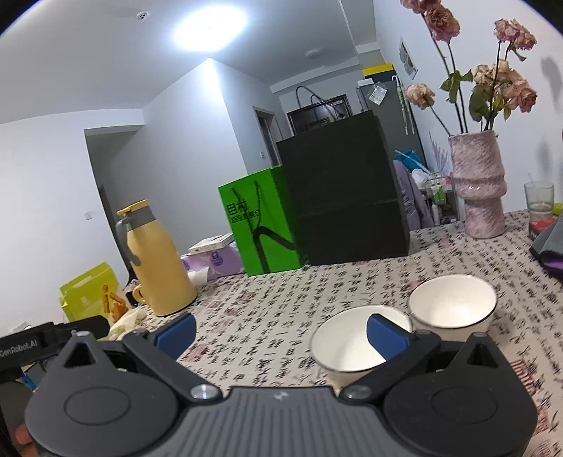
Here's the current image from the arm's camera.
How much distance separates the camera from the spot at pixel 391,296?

Around 42 cm.

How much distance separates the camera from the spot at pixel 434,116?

Around 166 cm.

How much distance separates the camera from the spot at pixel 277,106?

Around 440 cm.

